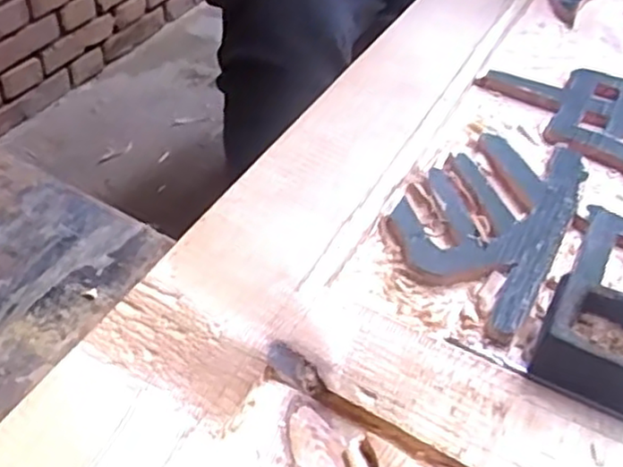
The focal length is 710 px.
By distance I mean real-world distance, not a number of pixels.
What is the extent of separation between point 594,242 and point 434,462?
0.16m

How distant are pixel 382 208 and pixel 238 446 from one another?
0.16 m

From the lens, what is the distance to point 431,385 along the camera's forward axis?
0.31 meters

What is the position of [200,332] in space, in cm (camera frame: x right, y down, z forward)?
(-5.1, 4.5, 31.8)

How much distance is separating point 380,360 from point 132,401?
10.9cm

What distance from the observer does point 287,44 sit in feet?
2.27

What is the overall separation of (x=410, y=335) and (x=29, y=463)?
17.2 centimetres

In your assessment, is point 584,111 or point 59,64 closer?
point 584,111

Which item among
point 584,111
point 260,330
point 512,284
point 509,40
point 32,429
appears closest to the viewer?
point 32,429

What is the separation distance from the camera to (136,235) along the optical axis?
16.38 inches

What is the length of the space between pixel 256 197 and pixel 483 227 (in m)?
0.12

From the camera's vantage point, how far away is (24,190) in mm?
440

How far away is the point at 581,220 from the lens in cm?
40.4

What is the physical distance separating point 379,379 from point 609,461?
3.55 inches

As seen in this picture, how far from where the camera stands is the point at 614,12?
0.60 m

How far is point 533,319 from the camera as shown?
1.168ft

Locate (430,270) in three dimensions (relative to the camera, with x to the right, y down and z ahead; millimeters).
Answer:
(58, 18, 365)

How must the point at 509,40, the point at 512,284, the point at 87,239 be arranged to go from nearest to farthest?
the point at 512,284 → the point at 87,239 → the point at 509,40

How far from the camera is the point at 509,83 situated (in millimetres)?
502

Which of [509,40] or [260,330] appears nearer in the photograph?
[260,330]

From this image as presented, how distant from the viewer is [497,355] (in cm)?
33.5

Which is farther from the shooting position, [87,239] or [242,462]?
[87,239]

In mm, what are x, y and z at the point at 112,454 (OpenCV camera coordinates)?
(-77, 86, 269)
